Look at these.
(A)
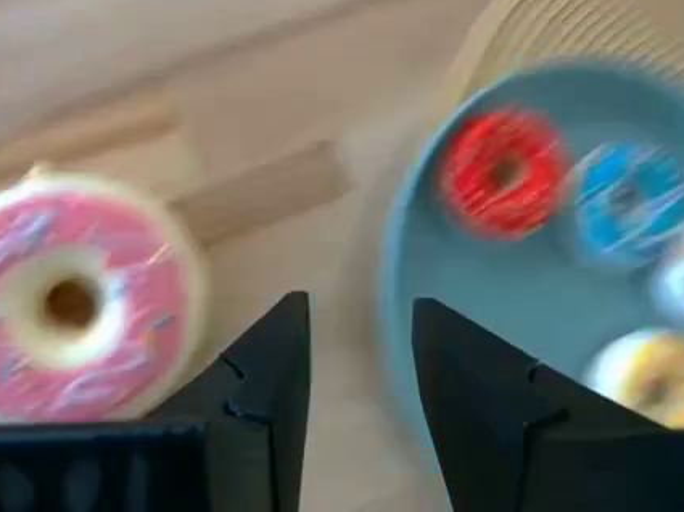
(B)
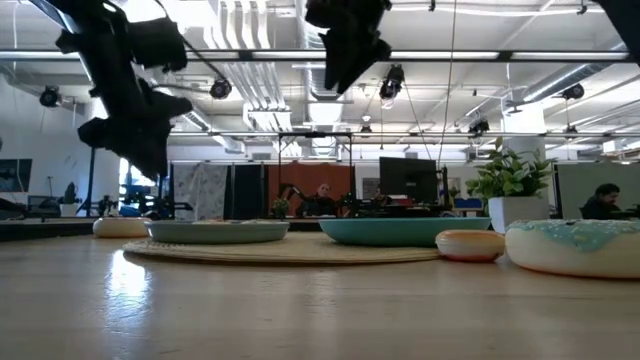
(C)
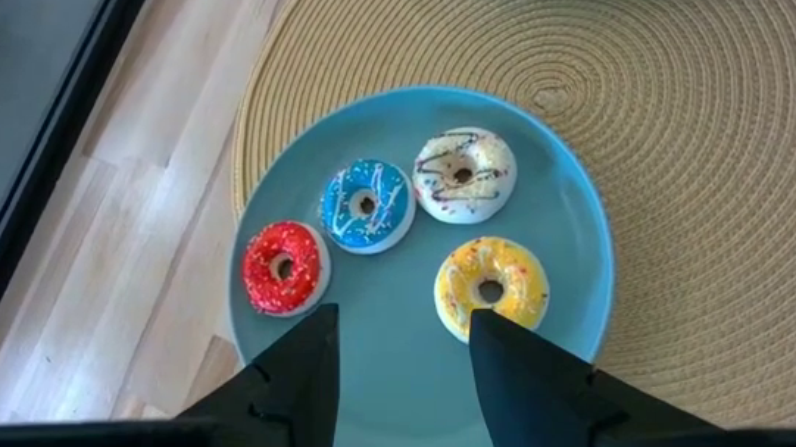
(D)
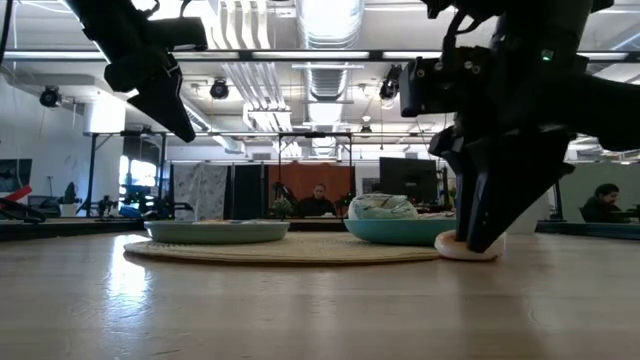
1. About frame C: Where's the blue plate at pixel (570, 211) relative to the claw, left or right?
right
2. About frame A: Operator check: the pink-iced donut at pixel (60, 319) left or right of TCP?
left
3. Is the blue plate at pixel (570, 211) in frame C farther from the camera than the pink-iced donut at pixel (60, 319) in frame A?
Yes.
